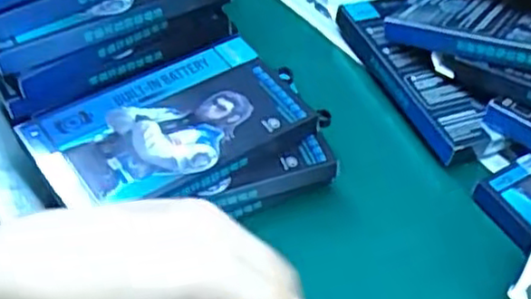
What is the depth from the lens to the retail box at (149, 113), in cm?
43.7
